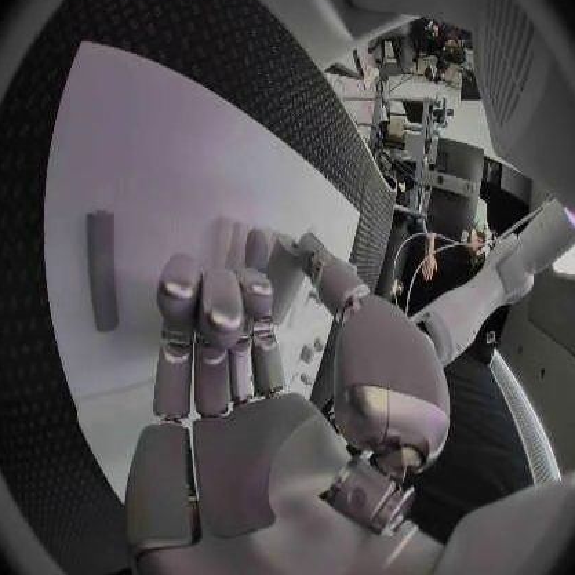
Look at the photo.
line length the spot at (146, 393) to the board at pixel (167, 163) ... 13.5 centimeters.
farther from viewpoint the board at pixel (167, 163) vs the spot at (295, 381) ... The spot at (295, 381).
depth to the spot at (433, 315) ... 31.8 centimeters.
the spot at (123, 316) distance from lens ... 9.1 centimeters.
